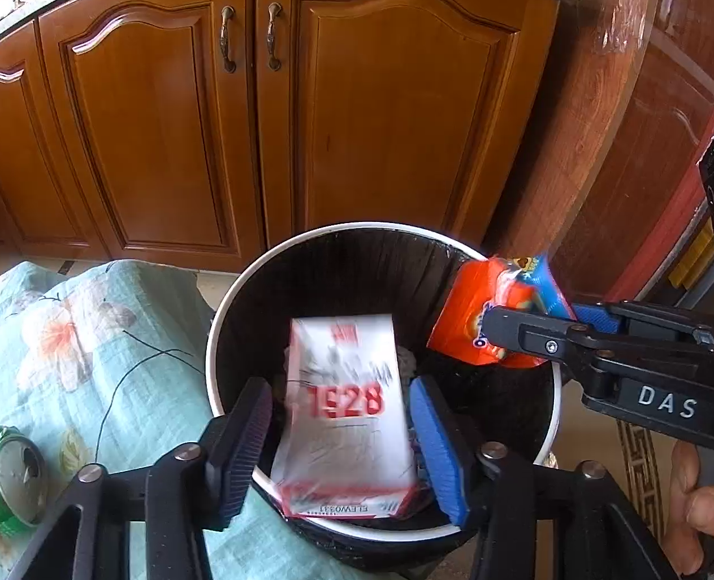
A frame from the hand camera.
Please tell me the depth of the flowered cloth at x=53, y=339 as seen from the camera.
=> around 7.5 in
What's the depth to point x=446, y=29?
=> around 16.7 in
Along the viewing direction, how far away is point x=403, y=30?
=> around 16.9 in
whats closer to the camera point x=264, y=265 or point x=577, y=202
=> point x=264, y=265
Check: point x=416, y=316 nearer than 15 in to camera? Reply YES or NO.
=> YES
